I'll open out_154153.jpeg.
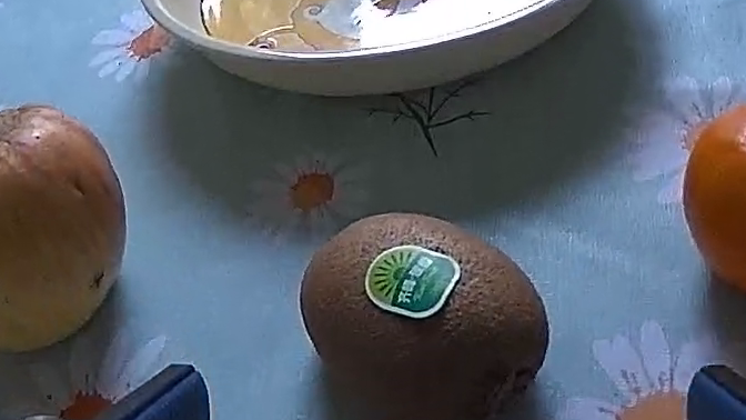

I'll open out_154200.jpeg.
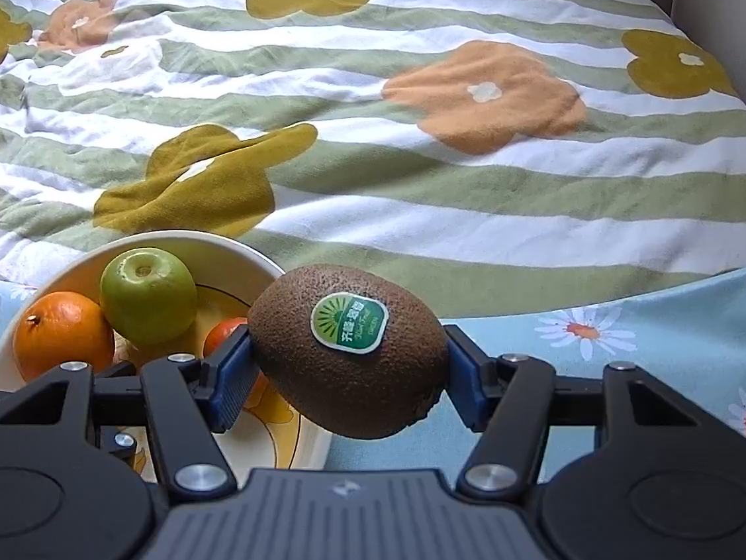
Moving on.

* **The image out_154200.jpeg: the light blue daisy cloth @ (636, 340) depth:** 24.0 cm
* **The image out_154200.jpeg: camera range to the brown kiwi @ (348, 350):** 11.4 cm
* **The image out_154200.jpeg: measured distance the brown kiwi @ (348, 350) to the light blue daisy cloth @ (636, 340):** 21.2 cm
